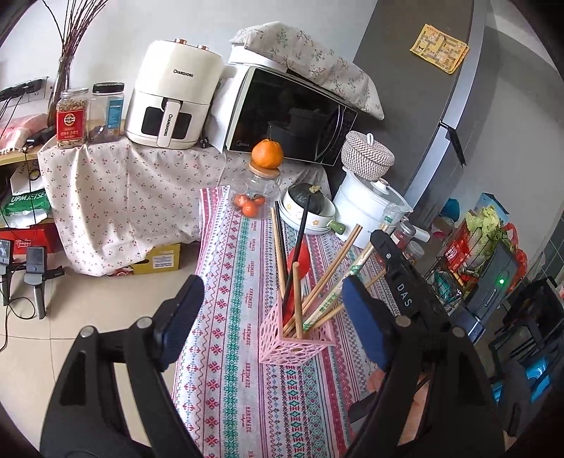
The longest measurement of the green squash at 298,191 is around 0.104 m.
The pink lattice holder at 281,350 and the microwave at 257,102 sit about 0.546 m from each other.
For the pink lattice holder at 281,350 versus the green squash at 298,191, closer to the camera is the pink lattice holder.
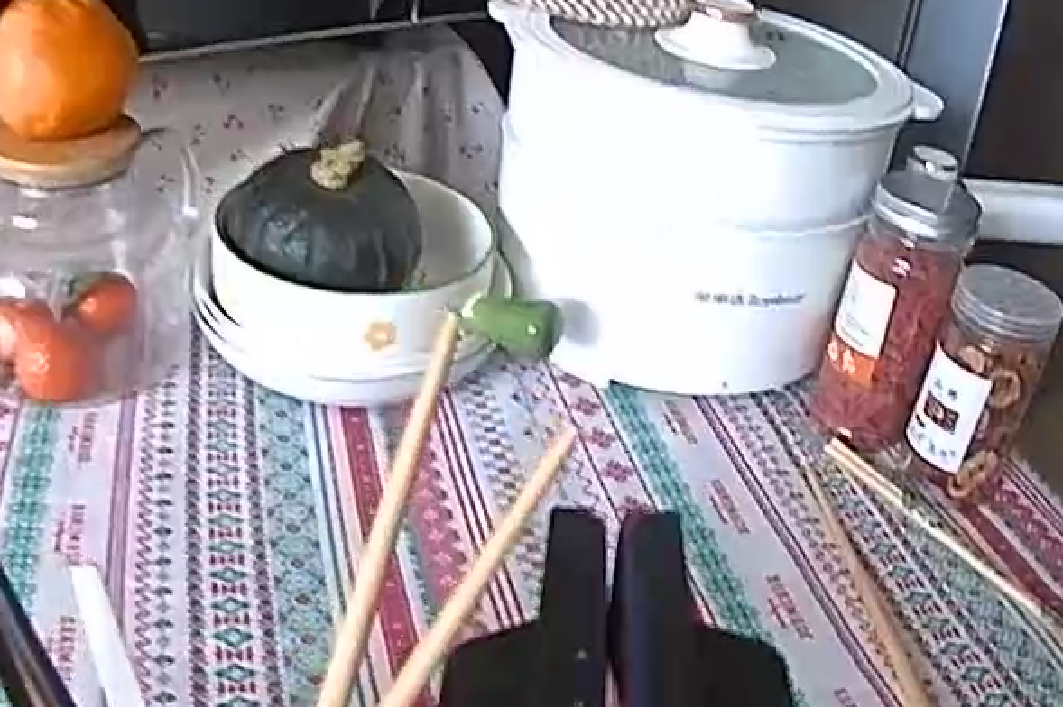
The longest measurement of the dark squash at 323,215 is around 0.104 m.
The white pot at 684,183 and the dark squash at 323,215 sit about 0.178 m from each other.
